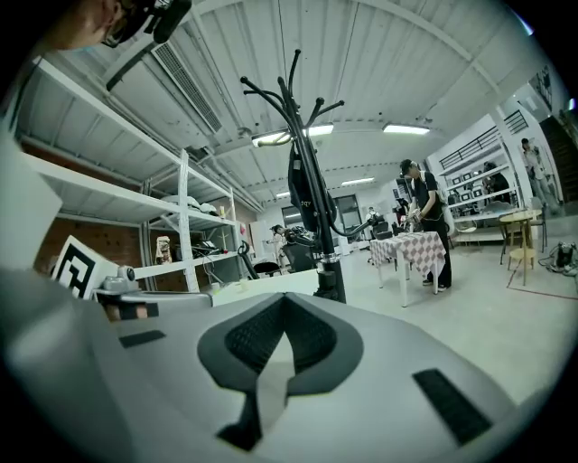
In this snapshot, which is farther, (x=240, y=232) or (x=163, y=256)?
(x=240, y=232)

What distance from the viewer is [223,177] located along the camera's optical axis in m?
2.581

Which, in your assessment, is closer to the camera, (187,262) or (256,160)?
(187,262)

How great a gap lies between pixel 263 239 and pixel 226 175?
7.354 feet

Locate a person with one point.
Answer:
(425, 216)

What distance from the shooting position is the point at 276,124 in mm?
1894

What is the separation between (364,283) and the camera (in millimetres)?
2129

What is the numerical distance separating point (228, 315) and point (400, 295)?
85.76 inches

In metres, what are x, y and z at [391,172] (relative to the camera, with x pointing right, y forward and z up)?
(3.815, 4.170, 2.078)

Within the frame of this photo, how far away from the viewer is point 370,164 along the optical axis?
3649mm

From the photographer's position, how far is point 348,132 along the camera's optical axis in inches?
77.64

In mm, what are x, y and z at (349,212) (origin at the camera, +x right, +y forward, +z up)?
(2289, 4850, 603)

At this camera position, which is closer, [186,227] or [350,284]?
[186,227]

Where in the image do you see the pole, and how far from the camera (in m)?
(315, 193), 0.356 m

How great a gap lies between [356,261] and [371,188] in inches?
120.89

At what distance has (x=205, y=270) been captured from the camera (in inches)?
72.49

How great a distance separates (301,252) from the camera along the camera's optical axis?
2.264 metres

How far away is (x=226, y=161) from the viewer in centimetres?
253.3

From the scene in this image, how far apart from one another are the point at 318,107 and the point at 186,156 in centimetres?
126.0
